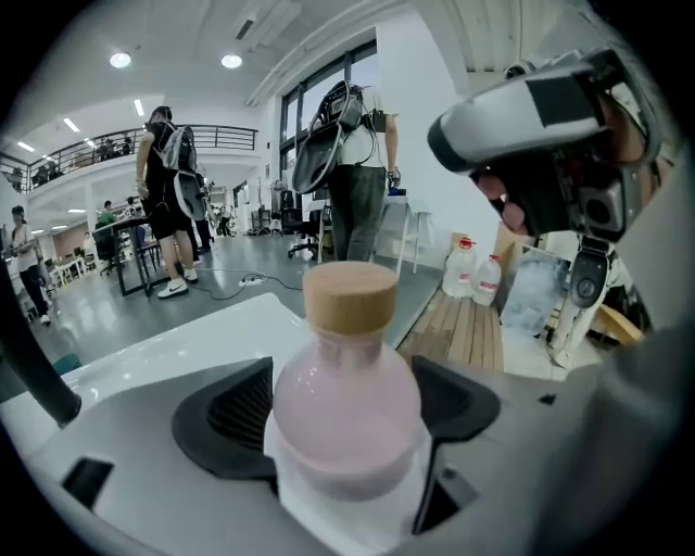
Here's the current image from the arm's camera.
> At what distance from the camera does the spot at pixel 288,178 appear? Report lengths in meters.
4.216
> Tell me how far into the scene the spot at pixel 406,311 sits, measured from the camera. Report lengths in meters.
1.182
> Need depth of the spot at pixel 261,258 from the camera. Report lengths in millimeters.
2220
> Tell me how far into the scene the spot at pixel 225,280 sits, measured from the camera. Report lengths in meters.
1.473
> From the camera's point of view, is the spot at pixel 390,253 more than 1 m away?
Yes
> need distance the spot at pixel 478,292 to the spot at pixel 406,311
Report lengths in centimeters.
108.7
